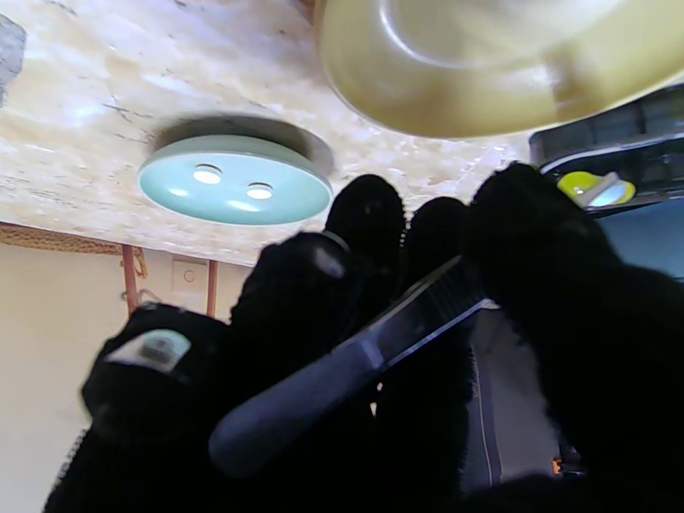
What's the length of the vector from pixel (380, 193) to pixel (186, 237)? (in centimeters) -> Approximately 31 cm.
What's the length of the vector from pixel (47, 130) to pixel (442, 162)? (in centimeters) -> Approximately 20 cm.
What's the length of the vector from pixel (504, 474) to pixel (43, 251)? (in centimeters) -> Approximately 87 cm.
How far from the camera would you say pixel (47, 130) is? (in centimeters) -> Approximately 18 cm.
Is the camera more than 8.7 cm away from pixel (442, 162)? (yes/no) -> Yes.
